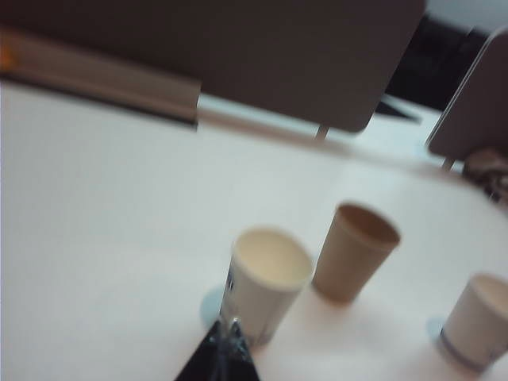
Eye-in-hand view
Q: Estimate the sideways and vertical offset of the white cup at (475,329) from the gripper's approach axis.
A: Right: 0.221 meters, down: 0.215 meters
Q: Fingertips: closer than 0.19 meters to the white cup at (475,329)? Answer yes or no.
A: No
